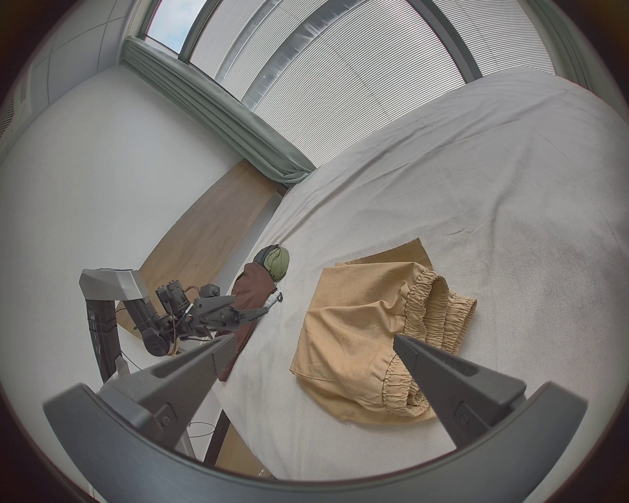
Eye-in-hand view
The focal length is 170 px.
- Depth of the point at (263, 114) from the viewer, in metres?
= 1.051
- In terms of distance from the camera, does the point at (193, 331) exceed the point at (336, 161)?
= No
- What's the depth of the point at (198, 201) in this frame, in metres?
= 0.952
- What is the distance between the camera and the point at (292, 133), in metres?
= 1.144
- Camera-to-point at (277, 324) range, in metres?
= 0.412
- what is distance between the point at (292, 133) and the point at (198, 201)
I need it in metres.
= 0.856
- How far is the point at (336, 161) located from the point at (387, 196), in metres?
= 0.735
